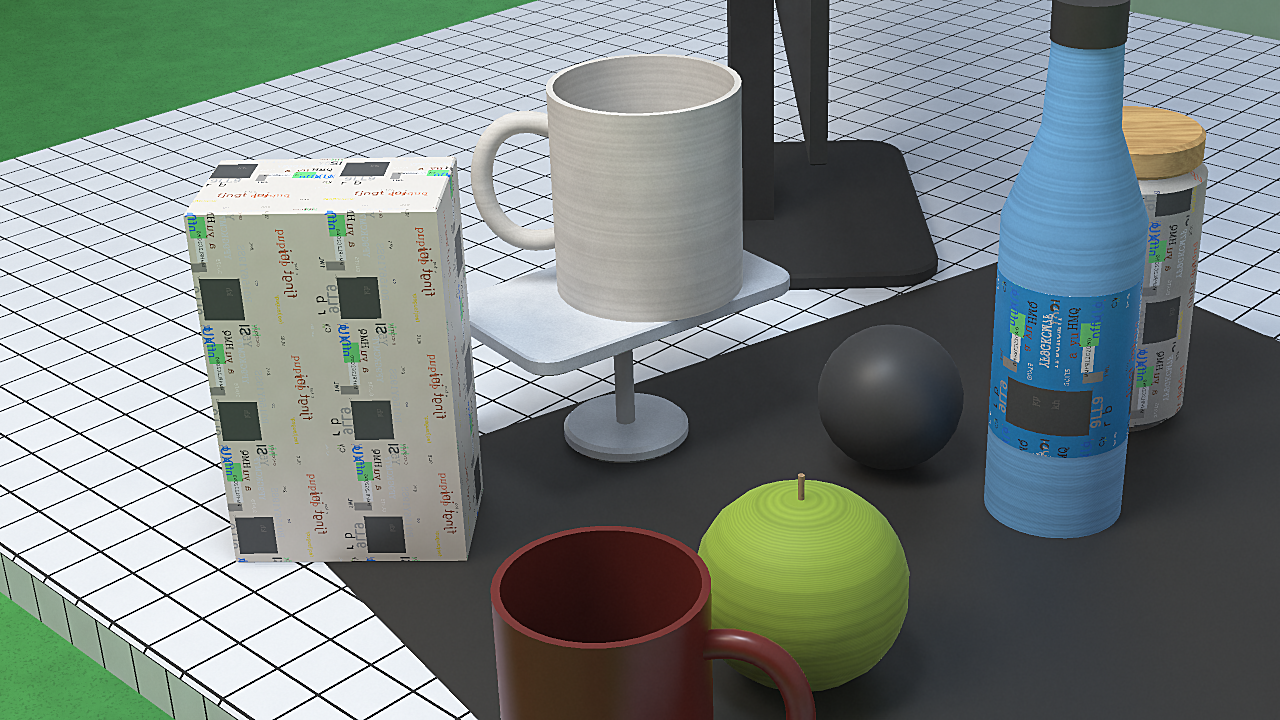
1. Is the monitor at 835,202 or the ball at 890,397 the nearer one? Answer in a sentence.
Between the monitor at 835,202 and the ball at 890,397, the one closer to the camera is the ball.
2. From where the camera is, is the surface at 1269,23 the more distant one compared to the box at 339,357?
yes
3. How far do you reckon the box at 339,357 is from the monitor at 835,202? Answer in a sentence.
The distance separating the box at 339,357 and the monitor at 835,202 is roughly 18.0 in.
4. camera to the bottle at 1068,293 distance pls
Answer in a sentence.
The camera is separated from the bottle at 1068,293 by 29.6 in.
5. How far is the surface at 544,122 from where the picture was taken? Use a full sentence.
The distance between the camera and the surface at 544,122 comes out to 32.7 in.
